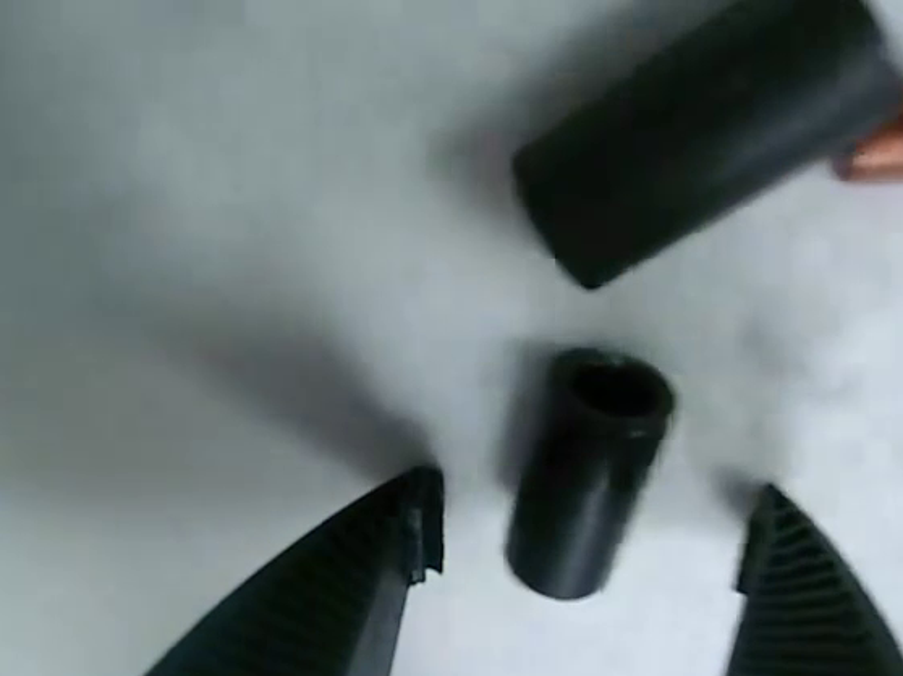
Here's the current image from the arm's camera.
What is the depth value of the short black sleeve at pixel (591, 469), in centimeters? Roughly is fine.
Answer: roughly 9 cm
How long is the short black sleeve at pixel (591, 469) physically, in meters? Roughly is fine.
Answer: roughly 0.04 m
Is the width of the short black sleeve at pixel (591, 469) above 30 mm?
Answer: no
